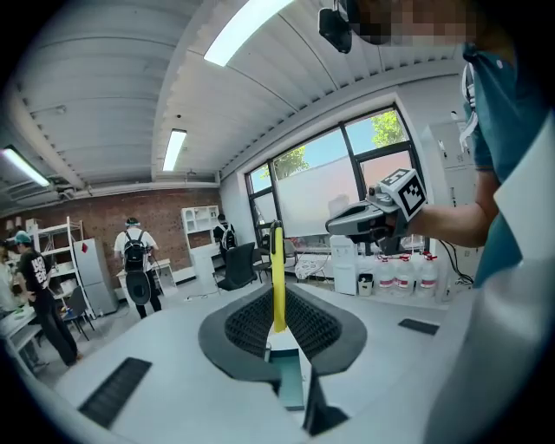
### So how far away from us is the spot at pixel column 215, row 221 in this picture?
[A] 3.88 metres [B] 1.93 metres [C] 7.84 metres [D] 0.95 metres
A

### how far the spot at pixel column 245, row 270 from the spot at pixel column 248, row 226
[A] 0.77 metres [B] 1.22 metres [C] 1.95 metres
C

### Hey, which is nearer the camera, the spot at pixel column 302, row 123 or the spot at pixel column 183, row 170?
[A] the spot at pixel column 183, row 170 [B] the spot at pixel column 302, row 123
B

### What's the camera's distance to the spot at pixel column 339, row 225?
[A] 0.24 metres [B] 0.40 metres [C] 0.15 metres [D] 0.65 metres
A

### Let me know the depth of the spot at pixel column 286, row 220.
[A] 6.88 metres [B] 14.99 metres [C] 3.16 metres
C

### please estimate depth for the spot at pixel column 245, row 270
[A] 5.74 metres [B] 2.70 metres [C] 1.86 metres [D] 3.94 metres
C

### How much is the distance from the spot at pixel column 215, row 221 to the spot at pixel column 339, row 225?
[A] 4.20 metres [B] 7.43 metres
A

